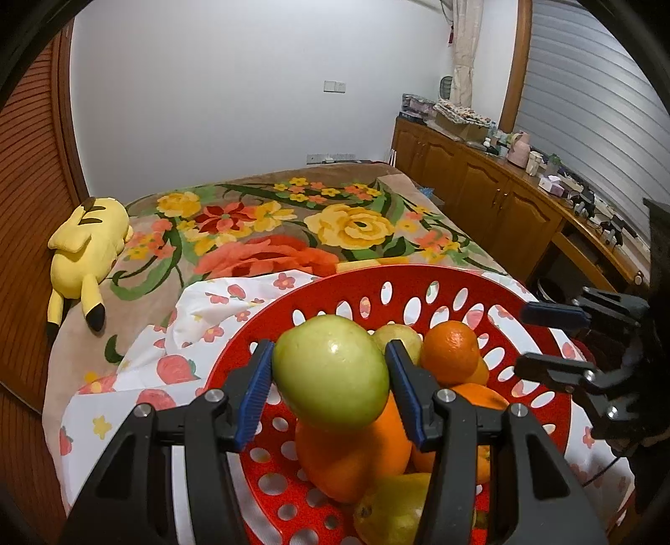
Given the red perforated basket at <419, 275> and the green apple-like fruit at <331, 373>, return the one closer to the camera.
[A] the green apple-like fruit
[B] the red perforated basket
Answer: [A] the green apple-like fruit
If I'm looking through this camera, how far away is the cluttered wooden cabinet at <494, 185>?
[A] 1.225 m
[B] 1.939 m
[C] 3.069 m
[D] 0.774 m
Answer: [A] 1.225 m
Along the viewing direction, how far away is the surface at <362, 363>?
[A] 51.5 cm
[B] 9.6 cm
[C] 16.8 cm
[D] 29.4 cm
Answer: [B] 9.6 cm
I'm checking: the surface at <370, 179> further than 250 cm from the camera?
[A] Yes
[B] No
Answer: [B] No
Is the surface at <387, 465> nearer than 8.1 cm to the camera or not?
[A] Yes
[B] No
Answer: [B] No
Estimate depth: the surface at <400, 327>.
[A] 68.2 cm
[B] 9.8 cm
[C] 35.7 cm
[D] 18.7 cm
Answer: [D] 18.7 cm
